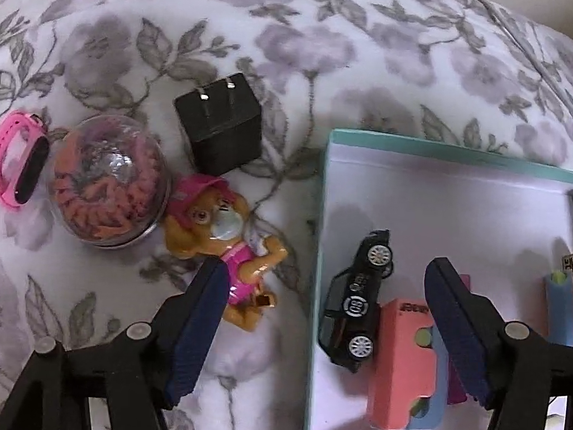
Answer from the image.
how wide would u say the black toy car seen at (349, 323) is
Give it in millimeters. My estimate is 24 mm.
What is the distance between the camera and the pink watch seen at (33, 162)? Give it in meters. The pink watch seen at (33, 162) sits about 0.152 m away.
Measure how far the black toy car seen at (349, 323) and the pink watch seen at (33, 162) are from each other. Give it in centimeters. Somewhere around 20.2 cm.
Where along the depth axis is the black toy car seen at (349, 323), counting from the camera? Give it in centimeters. Somewhere near 14.6 cm.
